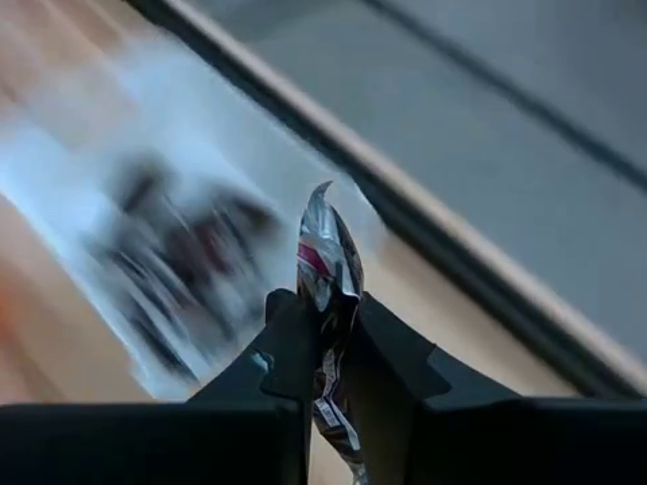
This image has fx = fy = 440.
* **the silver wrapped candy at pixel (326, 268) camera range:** 3.8 inches.
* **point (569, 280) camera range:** 48.3 inches.
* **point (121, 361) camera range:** 10.0 inches.
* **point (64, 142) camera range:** 12.4 inches.
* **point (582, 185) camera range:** 53.2 inches.
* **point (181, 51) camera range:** 14.1 inches.
